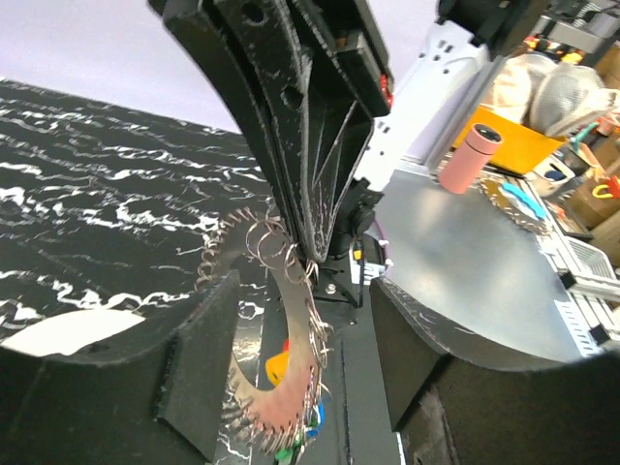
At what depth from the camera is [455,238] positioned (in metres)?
0.693

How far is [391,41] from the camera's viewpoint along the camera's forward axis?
659mm

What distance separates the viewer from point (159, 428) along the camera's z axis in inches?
2.78

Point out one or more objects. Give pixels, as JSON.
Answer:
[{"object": "keyring", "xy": [274, 373]}]

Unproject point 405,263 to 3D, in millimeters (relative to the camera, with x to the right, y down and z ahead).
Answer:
(152, 45, 612)

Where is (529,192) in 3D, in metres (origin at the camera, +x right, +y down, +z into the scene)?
(0.521, -0.105, 0.895)

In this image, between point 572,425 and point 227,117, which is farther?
point 227,117

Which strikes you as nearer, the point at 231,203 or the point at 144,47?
the point at 231,203

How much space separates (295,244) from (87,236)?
0.409 metres

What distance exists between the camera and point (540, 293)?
0.658m

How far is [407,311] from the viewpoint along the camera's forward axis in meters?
0.101

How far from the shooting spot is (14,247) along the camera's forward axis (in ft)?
1.451

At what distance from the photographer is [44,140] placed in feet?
1.865

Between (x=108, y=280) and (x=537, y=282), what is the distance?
0.691m

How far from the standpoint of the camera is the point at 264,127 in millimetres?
159

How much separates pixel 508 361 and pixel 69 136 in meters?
0.694

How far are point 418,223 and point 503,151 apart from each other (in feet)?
1.205

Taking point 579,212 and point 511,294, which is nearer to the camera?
point 511,294
